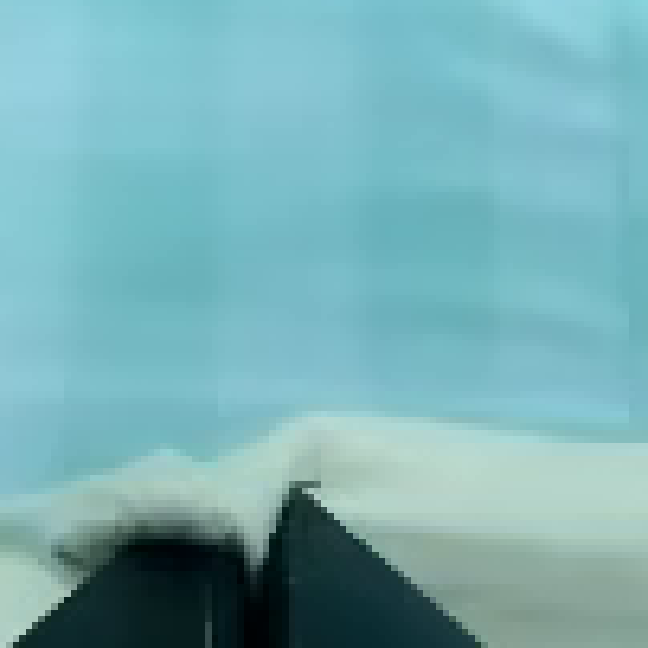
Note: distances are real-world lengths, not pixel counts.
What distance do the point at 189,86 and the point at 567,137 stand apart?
11.2 centimetres

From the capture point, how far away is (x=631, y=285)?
1.447 ft

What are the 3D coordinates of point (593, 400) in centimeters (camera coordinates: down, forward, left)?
(2.1, 42.7, -7.4)

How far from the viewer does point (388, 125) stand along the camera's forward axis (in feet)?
1.42

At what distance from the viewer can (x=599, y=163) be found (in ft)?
1.47

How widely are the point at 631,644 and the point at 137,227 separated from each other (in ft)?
0.55

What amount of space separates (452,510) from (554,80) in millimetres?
134

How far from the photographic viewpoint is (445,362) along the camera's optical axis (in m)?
0.42

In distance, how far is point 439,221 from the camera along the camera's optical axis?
0.43 meters

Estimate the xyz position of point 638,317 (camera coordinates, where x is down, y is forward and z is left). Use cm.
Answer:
(-0.2, 43.9, -8.9)

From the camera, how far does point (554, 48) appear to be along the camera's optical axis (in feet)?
1.49

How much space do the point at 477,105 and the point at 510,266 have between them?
48 millimetres

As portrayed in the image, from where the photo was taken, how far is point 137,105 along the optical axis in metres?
0.41

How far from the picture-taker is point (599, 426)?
425 mm

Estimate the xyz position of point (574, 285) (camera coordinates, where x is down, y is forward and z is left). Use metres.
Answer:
(-0.011, 0.436, -0.070)

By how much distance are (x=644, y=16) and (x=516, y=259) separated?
0.302ft

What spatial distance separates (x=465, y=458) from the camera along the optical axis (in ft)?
1.35

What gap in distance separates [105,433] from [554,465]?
0.12 meters
